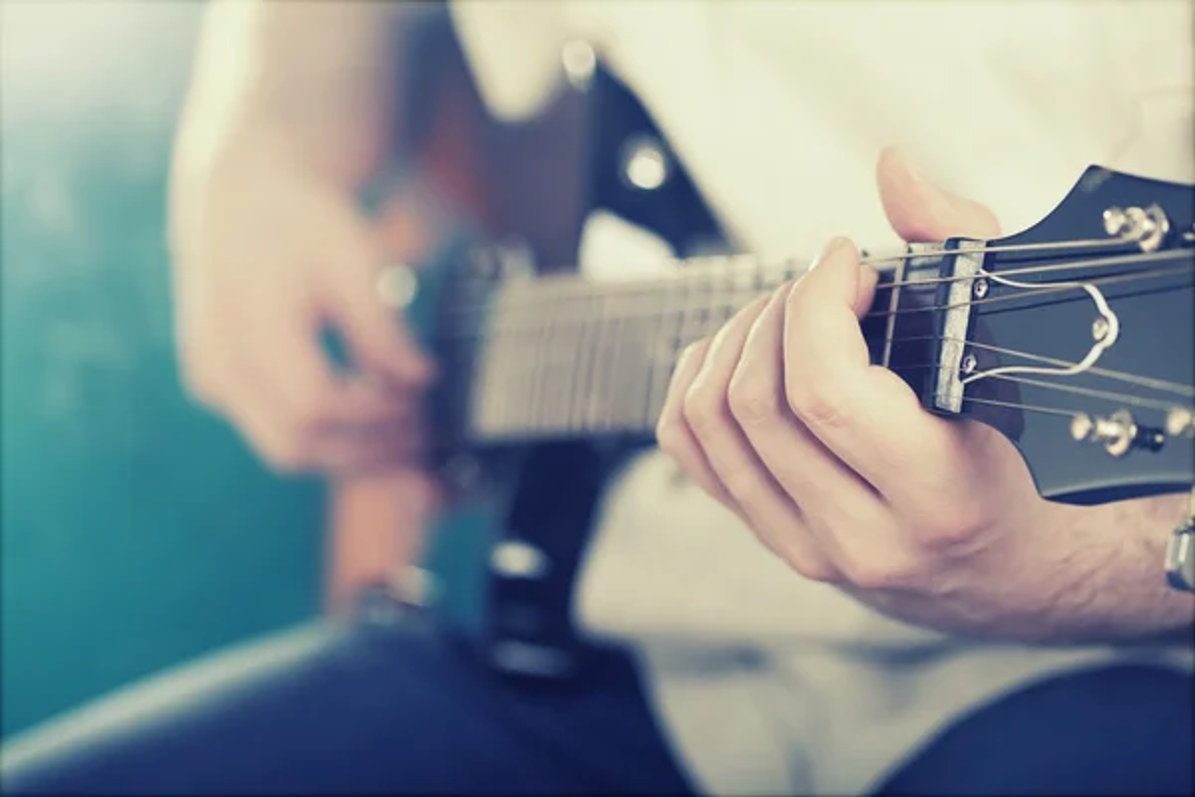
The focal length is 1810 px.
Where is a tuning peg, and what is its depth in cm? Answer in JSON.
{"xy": [1116, 433], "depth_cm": 54.4}
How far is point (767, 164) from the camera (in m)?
0.807
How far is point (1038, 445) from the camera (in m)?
0.562
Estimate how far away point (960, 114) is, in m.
0.735
